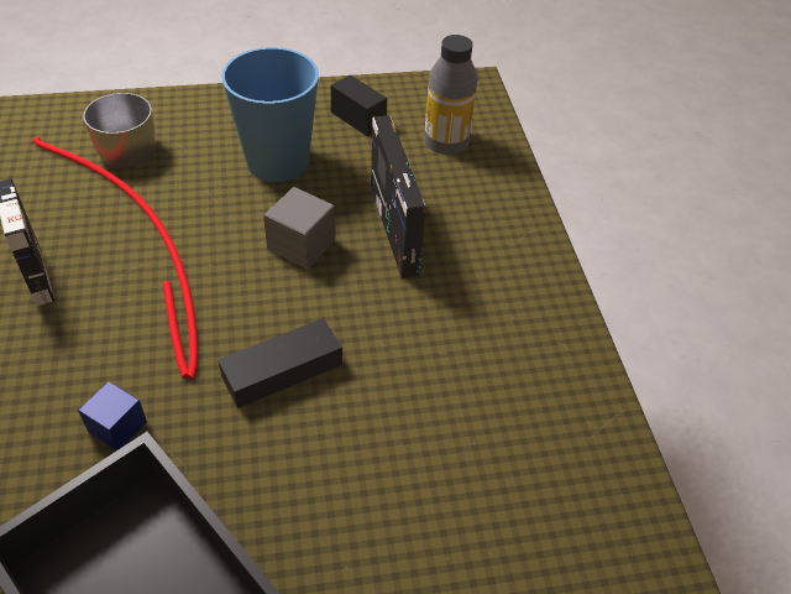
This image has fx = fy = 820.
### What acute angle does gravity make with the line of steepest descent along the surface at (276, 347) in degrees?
90°

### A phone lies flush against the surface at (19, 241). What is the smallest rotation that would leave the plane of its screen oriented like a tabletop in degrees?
90°

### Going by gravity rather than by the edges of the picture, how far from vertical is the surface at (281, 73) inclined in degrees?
8°

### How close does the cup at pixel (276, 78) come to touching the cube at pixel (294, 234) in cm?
5 cm

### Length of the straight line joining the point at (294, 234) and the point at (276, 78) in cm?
19 cm

